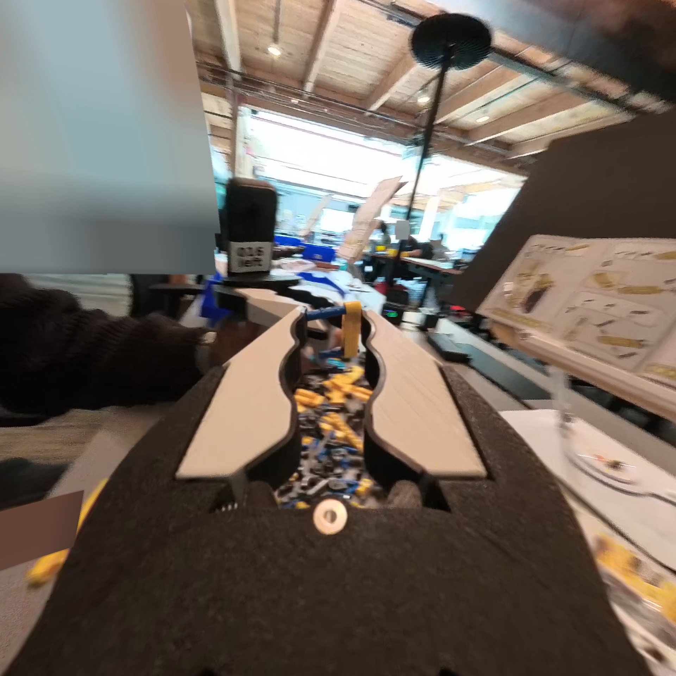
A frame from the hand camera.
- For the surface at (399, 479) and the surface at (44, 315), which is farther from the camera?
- The farther one is the surface at (44, 315).
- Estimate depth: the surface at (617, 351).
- Looks like 27.3 cm.
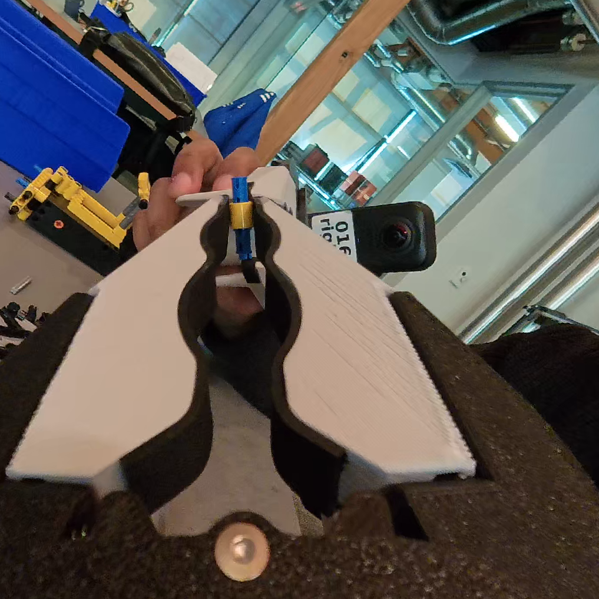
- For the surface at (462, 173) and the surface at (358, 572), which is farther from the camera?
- The farther one is the surface at (462, 173).
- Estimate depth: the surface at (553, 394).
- Looks like 40.7 cm.
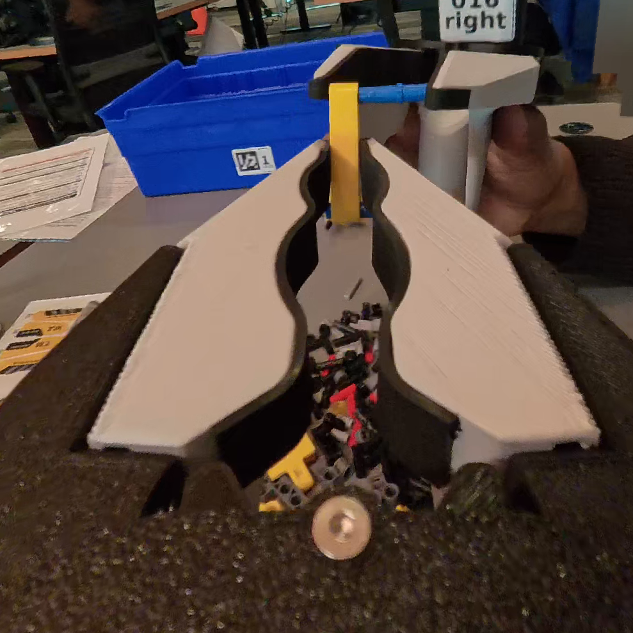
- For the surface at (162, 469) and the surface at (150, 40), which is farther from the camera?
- The farther one is the surface at (150, 40).
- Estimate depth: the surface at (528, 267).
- Looks like 8.9 cm.
